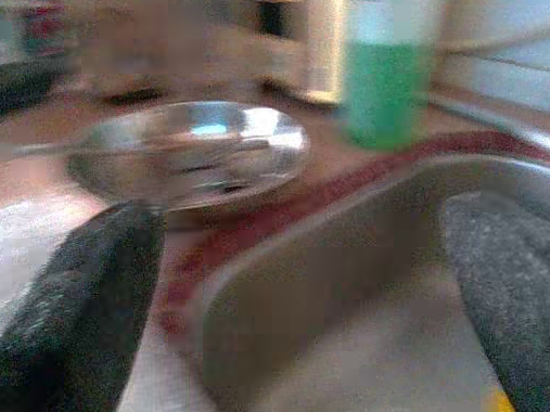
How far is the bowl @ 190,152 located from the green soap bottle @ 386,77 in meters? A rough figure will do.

0.15

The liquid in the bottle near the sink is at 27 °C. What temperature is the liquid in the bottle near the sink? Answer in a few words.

It is 27 °C

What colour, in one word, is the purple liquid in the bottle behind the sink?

Green

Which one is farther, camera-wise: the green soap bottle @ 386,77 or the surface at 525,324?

green soap bottle @ 386,77

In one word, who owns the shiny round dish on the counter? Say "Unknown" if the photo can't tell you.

Unknown

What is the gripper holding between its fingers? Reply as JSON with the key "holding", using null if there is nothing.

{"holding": null}

